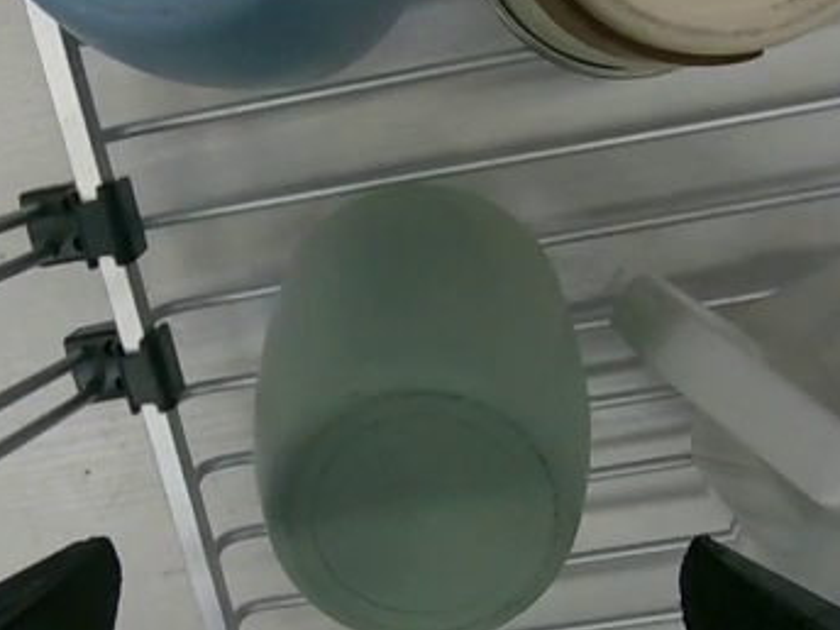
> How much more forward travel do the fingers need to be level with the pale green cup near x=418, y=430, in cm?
1.1 centimetres
